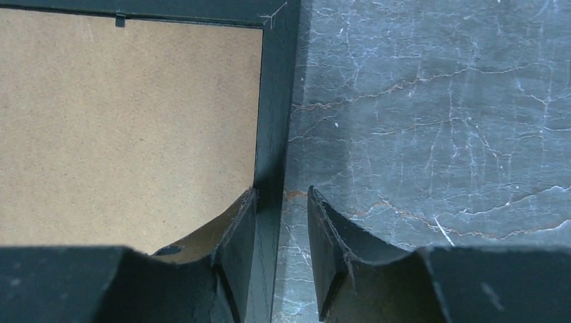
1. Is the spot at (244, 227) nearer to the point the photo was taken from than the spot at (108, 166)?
Yes.
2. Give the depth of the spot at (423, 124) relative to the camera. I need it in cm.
15.0
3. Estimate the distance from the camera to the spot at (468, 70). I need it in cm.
14.1
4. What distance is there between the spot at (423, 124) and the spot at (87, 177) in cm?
18.3
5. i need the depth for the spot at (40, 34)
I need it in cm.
14.3
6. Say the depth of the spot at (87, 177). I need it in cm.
15.9
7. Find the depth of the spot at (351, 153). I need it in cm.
15.6
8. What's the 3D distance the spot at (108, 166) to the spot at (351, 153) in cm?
13.2
